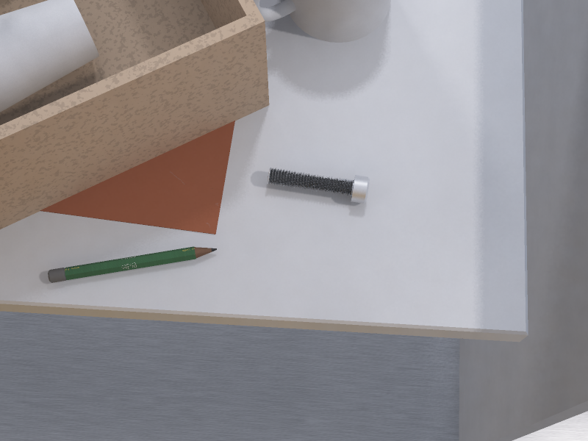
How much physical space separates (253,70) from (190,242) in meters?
0.125

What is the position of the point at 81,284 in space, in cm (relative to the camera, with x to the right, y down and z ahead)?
(-14.3, 4.3, 64.6)

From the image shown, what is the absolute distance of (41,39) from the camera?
0.636 metres

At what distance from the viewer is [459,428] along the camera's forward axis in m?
1.500

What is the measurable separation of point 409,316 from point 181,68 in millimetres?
222

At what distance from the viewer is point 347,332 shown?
1.546m

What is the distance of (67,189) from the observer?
651mm

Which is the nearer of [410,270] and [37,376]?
[410,270]

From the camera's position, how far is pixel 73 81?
68.9 cm

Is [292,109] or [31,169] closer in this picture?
[31,169]

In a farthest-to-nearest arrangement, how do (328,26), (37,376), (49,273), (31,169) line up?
(37,376)
(328,26)
(49,273)
(31,169)

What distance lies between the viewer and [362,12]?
0.667m

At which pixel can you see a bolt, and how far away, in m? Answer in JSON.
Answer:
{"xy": [323, 183], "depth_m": 0.655}

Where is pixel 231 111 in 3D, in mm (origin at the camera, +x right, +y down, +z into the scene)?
(-44, -76, 665)

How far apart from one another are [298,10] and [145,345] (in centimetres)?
95.4

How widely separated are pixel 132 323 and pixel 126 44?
35.88 inches

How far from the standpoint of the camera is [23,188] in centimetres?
61.9

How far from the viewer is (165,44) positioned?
698 mm
